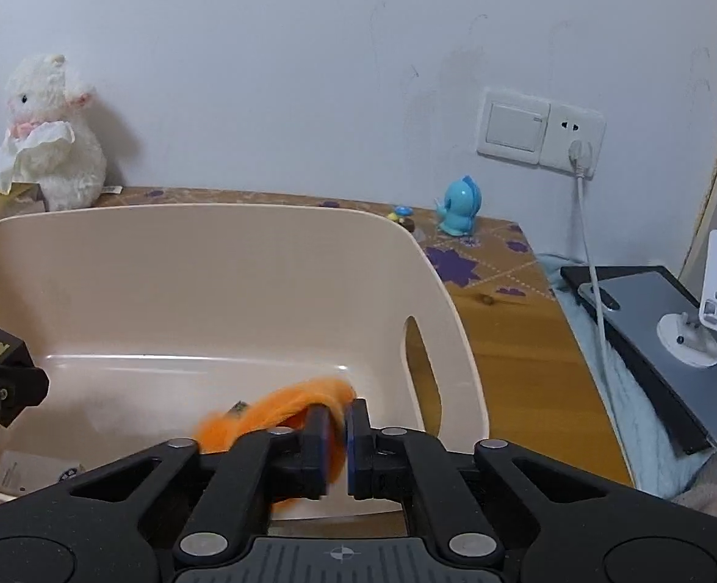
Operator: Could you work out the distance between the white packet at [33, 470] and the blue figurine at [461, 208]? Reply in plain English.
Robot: Straight line: 485 mm.
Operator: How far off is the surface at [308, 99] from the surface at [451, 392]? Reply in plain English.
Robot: Around 467 mm.
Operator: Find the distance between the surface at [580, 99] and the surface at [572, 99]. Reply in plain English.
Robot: approx 11 mm
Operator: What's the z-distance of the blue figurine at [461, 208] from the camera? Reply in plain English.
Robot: 515 mm.
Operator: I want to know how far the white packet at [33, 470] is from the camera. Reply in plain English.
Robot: Depth: 211 mm.
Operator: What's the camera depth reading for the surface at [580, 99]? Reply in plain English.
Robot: It's 502 mm away.
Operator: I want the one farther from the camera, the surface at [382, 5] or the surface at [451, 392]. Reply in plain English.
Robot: The surface at [382, 5] lies farther out.
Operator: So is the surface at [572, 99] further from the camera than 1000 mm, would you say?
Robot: Nope
